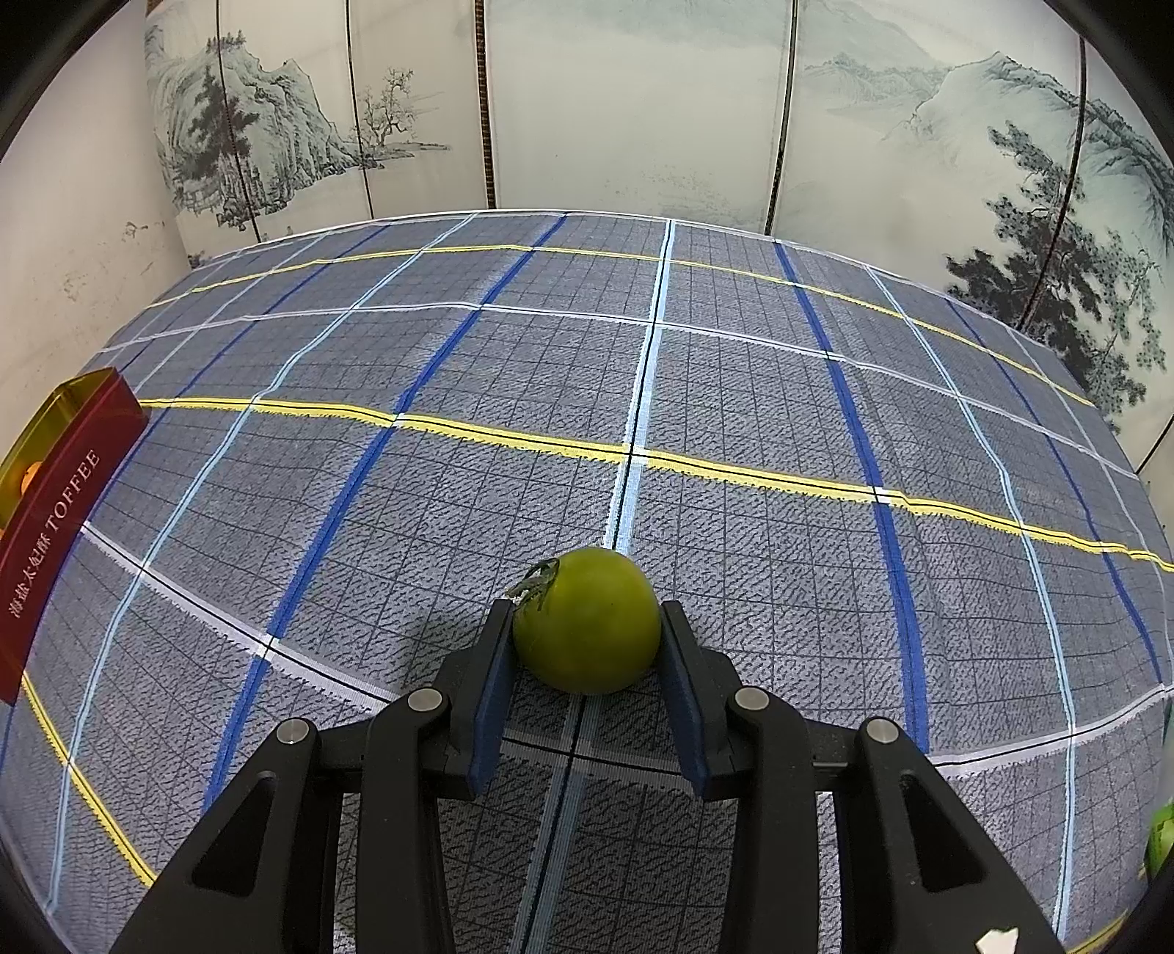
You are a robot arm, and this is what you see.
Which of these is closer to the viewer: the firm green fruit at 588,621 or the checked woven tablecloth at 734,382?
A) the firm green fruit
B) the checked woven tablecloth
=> A
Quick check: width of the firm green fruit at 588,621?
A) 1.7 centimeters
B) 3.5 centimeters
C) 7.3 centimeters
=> B
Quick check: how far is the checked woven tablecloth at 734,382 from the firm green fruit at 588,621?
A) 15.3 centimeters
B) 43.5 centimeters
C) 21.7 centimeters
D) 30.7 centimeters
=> A
